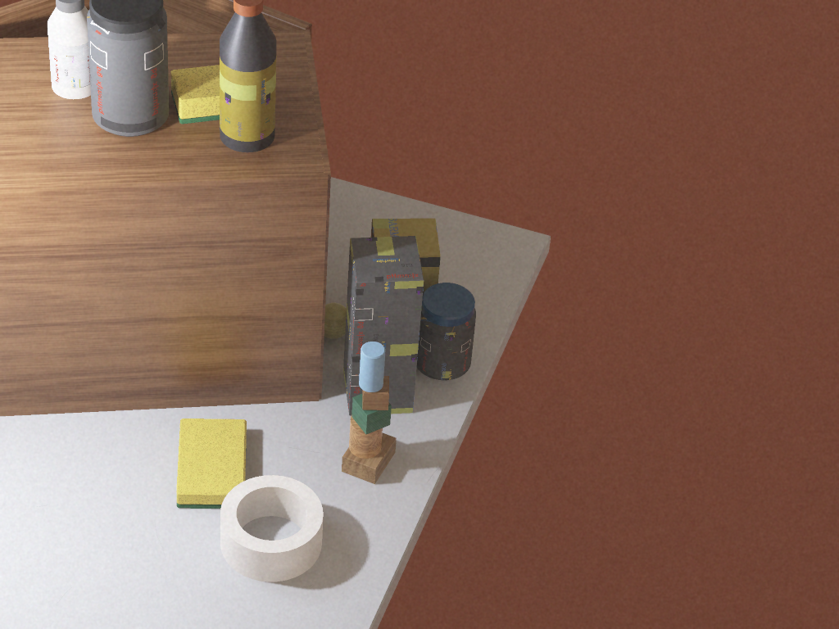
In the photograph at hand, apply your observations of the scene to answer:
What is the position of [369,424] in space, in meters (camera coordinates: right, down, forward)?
(-0.055, 0.121, 2.442)

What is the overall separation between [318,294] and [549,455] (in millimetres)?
1191

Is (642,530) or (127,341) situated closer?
(127,341)

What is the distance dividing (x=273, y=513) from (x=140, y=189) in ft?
1.284

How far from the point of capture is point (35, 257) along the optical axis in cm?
237.3

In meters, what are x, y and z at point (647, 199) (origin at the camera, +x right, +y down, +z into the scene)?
(0.415, -0.209, 4.057)

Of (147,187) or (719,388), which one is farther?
(719,388)

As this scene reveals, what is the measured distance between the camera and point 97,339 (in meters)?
2.468

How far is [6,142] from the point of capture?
2355 millimetres

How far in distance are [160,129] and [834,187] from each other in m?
2.016

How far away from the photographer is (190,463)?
2.463 metres

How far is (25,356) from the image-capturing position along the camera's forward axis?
2.472 meters

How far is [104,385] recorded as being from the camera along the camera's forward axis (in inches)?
99.16

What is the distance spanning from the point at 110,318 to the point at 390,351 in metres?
0.313

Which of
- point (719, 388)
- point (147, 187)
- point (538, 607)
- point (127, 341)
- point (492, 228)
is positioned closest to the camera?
point (147, 187)

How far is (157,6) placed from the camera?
2292 mm

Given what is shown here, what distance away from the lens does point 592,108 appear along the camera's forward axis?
4240mm

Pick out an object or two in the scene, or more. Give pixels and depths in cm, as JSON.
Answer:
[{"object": "jar", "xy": [446, 331], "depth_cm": 255.4}]
